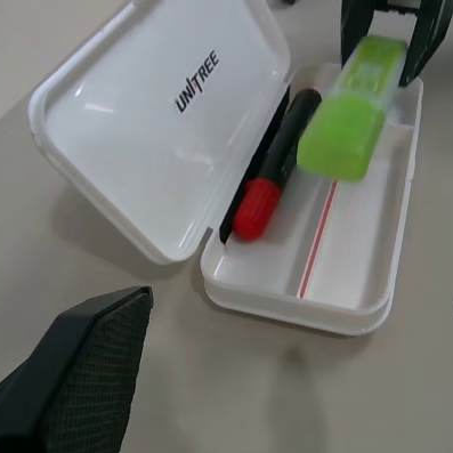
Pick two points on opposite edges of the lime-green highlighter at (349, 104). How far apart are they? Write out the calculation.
Actual size ≈ 2.6 cm
Opposite edges: (327, 96), (384, 117)
Size in pixels = √((384 − 327)² + (117 − 96)²) = 61 px
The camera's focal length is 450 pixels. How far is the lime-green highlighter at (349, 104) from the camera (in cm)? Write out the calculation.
Depth = focal length × actual size ÷ size in pixels = 450 × 2.6 ÷ 61 = 19.2 cm
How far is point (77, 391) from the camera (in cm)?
6.5
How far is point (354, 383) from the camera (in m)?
0.19
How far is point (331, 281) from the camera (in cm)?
21.5
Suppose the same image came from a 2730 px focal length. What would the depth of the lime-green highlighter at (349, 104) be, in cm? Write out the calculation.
Depth = focal length × actual size ÷ size in pixels = 2730 × 2.6 ÷ 61 = 116.4 cm
